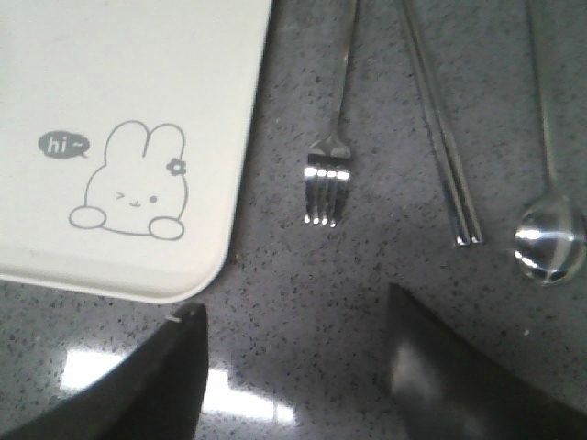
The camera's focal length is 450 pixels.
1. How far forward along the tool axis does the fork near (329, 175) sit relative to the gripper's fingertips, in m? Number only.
0.153
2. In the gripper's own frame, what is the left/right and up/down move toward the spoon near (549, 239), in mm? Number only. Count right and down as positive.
(134, 30)
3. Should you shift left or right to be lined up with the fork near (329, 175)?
right
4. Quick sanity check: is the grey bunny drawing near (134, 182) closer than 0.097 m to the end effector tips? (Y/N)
N.
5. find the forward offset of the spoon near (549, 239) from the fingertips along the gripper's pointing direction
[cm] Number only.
12.5
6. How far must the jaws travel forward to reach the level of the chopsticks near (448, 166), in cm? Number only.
15.2
